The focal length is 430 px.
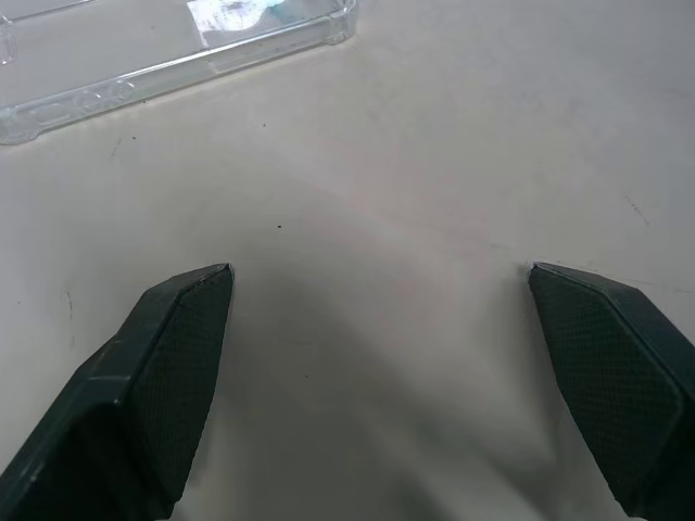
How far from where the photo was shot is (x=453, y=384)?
9.2cm

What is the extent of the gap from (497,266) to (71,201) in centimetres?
11.5

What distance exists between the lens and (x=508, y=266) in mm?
106

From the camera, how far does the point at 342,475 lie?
0.085 m

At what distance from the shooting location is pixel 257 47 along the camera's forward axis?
0.139 m

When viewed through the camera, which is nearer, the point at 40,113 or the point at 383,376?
the point at 383,376

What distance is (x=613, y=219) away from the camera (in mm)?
113

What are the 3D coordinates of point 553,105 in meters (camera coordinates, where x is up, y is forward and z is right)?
(0.049, 0.133, 0.064)

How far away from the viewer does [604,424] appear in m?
0.071

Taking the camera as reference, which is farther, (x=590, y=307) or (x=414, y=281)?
(x=414, y=281)

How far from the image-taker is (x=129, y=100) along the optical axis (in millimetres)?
130

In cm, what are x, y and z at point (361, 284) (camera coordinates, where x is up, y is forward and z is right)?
(-0.6, 10.4, 0.3)

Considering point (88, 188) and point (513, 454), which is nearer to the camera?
point (513, 454)

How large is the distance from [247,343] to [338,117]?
7.3 centimetres

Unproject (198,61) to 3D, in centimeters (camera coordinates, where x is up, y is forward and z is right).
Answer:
(6.4, 13.5, -4.8)

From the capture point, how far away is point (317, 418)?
9.0 cm

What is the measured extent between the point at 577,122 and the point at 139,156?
131 mm

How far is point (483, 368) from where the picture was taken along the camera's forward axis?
93 millimetres

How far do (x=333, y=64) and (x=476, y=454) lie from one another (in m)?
0.121

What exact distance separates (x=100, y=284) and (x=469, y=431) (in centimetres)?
9.2

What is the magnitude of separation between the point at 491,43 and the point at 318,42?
59 millimetres
